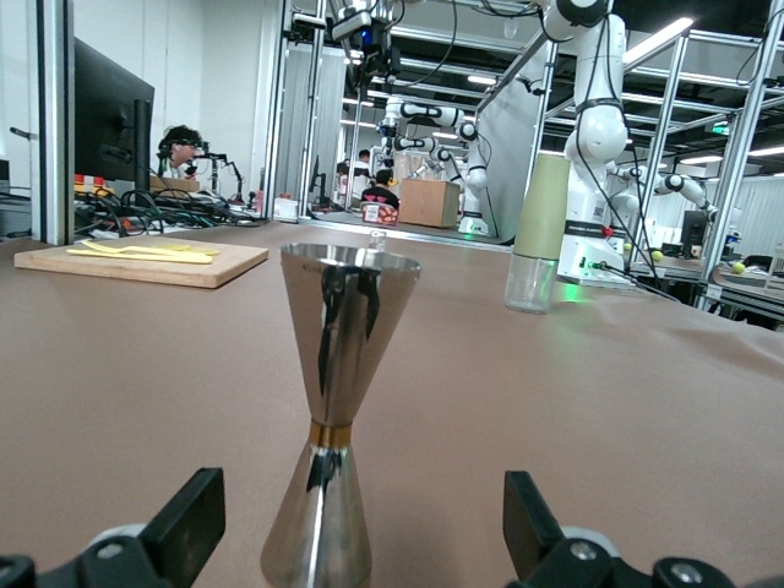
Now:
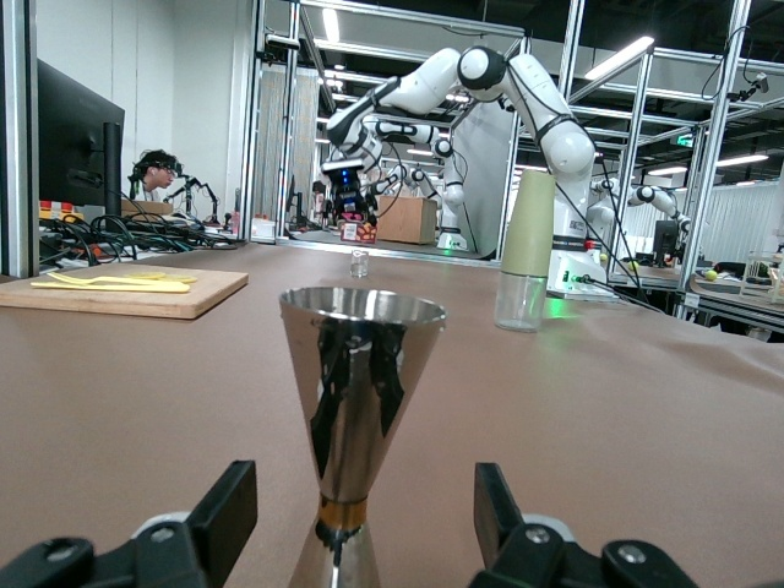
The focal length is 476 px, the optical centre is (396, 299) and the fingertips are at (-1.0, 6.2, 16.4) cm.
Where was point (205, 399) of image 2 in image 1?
[222, 357]
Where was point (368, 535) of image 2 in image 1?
[350, 456]
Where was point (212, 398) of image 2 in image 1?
[229, 357]
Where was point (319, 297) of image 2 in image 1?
[316, 248]
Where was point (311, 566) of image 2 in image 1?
[300, 484]
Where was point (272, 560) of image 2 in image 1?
[272, 488]
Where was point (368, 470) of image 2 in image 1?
[353, 398]
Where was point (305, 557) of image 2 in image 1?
[296, 478]
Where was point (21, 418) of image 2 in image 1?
[59, 364]
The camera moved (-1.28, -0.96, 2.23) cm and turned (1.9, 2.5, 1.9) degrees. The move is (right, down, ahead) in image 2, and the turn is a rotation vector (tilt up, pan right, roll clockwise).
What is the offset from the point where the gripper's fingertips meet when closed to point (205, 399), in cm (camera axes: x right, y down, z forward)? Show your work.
Same point in image 1: (222, 357)
Lens distortion: small
Without the rotation = (222, 357) rotated by (-1.9, -2.5, -1.9) degrees = (199, 380)
Shift in y = 380 - 399 = -19 px
Pixels from centre = 380 - 299 = 81 px
Depth = (focal length * move down - pixels from centre * move ahead) / shift = (476 * (-0.96) - 81 * 2.23) / (-19) = (-456.96 - 180.63) / (-19) = -637.59 / (-19) = 33.6 cm
Right of the camera ~ -13.6 cm
Down from the camera ~ 7.2 cm
Offset = (right, down, depth) - fingertips = (-13.6, 7.2, 33.6) - (-1.0, 6.2, 16.4) = (-12.6, 1.0, 17.2) cm
Is that point where the fingertips would close? no
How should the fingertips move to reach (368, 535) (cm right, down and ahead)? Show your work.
Same point in image 1: (350, 456)
Lens distortion: small
Without the rotation = (350, 456) rotated by (-1.9, -2.5, -1.9) degrees = (334, 476)
Shift in y = 476 - 535 = -59 px
Pixels from centre = 476 - 299 = 177 px
Depth = (focal length * move down - pixels from centre * move ahead) / shift = (476 * (-0.96) - 177 * 2.23) / (-59) = (-456.96 - 394.71) / (-59) = -851.67 / (-59) = 14.4 cm
Right of the camera = (x - centre x) * depth / focal length = (368 - 396) * 14.4 / 476 = -0.8 cm
Down from the camera = (y - centre y) * depth / focal length = (535 - 299) * 14.4 / 476 = 7.1 cm
Offset = (right, down, depth) - fingertips = (-0.8, 7.1, 14.4) - (-1.0, 6.2, 16.4) = (0.2, 0.9, -2.0) cm
Is that point where the fingertips would close? yes
